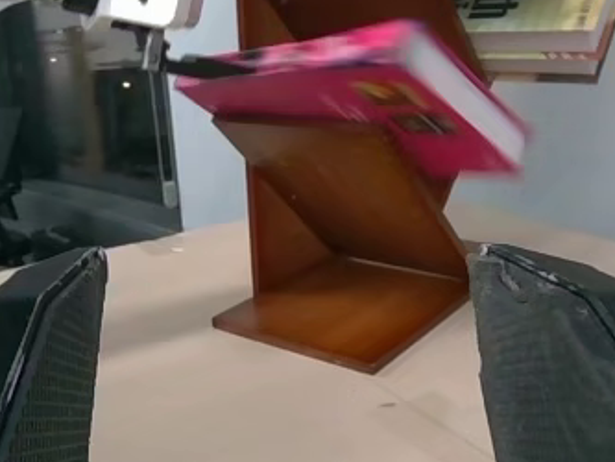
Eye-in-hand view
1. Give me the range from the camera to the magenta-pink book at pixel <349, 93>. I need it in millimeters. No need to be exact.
445 mm
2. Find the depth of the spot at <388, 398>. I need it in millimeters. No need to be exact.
485 mm
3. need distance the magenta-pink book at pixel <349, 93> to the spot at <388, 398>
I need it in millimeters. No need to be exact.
197 mm
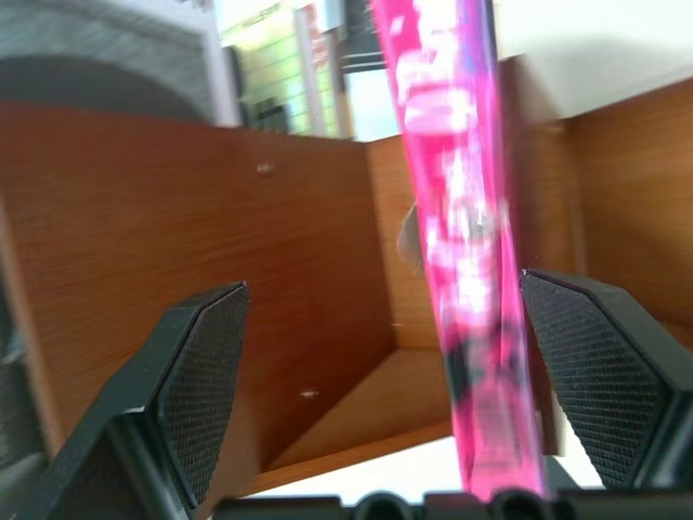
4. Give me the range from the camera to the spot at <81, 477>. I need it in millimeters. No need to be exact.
56 mm
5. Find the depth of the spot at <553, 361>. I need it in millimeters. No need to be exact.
97 mm
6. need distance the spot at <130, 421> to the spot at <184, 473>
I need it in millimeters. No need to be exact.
14 mm
